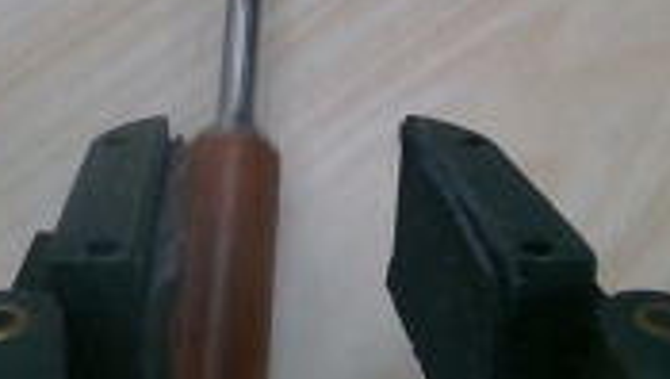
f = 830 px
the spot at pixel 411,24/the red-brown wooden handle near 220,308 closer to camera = the red-brown wooden handle near 220,308
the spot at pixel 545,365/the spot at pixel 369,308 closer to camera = the spot at pixel 545,365
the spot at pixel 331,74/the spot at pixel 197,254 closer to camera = the spot at pixel 197,254
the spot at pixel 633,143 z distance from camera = 174 mm
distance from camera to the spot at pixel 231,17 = 172 mm
